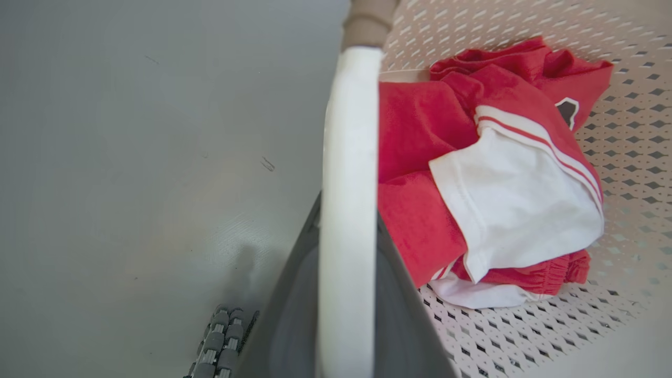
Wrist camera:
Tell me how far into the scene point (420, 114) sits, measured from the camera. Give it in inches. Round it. ~6 inches.
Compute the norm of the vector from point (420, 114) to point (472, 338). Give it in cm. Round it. ~15 centimeters.
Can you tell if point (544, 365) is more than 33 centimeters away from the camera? No.
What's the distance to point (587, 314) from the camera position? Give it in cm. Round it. ~16 centimeters.
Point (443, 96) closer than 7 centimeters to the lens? No.
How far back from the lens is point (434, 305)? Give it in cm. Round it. ~19 centimeters.
